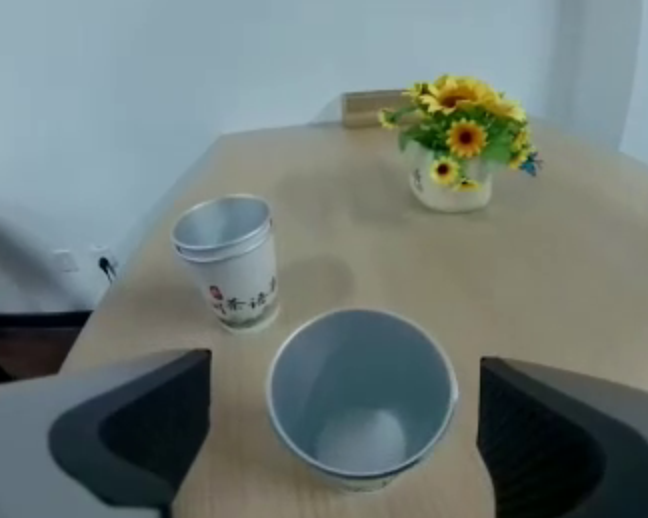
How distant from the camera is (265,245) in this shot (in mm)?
207

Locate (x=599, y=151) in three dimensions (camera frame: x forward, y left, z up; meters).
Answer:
(0.533, -0.660, 0.236)

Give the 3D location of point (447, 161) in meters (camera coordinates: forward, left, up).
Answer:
(0.299, -0.133, 0.104)

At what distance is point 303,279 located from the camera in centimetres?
29.9

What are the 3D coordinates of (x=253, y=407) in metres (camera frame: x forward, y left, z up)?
(0.199, 0.048, -0.102)

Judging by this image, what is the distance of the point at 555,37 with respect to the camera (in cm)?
71.3

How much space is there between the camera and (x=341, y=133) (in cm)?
72.4

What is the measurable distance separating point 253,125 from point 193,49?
28.3 cm

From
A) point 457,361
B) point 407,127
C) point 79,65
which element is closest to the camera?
point 457,361

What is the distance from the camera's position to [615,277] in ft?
0.802

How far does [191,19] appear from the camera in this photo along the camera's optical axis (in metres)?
0.632

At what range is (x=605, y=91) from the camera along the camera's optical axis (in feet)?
2.332

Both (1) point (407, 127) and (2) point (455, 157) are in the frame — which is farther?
(1) point (407, 127)

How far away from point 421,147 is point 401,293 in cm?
18.7

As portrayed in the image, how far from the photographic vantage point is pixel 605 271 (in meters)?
0.254

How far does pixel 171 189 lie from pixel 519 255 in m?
0.995

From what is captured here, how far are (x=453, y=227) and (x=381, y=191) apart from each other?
0.133m

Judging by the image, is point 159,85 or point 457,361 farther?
point 159,85

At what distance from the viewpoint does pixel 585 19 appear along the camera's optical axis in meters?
0.655

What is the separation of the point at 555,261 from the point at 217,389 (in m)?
0.343

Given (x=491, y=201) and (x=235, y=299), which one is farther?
(x=491, y=201)

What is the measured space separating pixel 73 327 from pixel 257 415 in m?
1.628

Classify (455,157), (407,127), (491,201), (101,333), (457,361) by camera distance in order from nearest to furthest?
(457,361) → (101,333) → (455,157) → (407,127) → (491,201)
